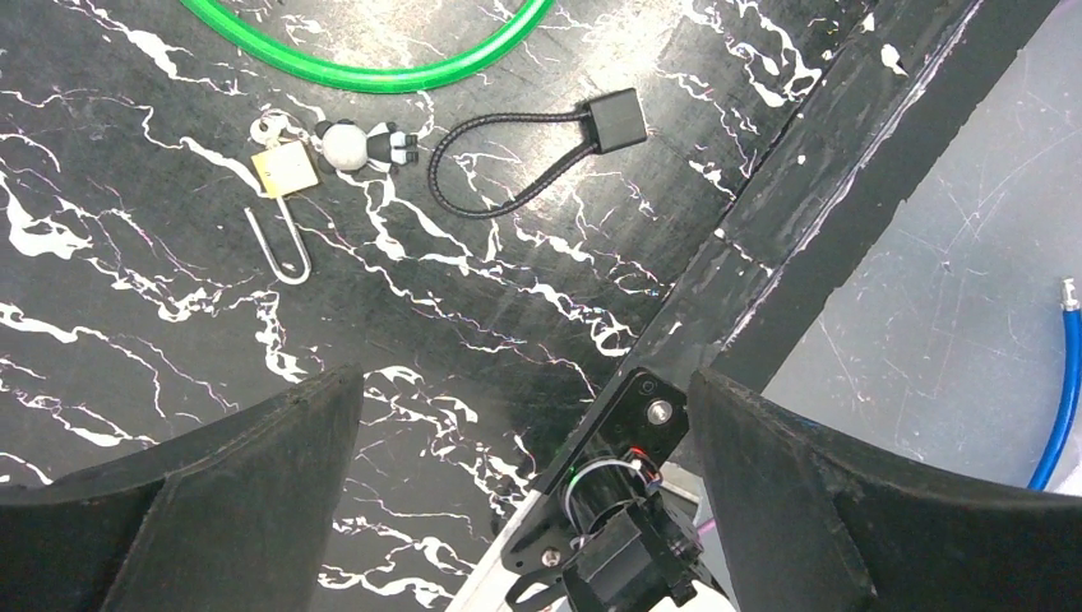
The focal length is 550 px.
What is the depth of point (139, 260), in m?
0.325
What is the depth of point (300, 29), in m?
0.306
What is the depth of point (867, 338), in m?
0.452
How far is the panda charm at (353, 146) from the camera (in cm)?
31.3
